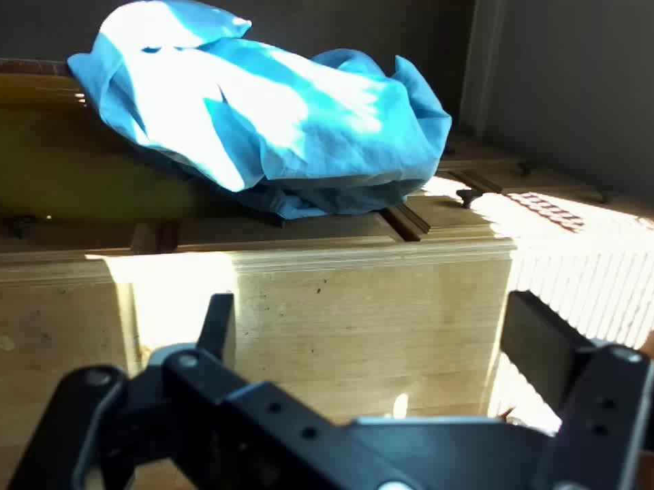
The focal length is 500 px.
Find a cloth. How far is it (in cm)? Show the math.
Location: (313, 133)
Endpoints: (68, 63), (437, 163)
Size in the image = √((437 − 68)² + (163 − 63)²) = 382 px
Actual size ≈ 27.7 cm
Distance = focal length × actual size / size in the image = 500 × 27.7 / 382 = 36.3 cm
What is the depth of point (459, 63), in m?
1.22
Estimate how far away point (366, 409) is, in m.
0.55
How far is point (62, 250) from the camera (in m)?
0.47
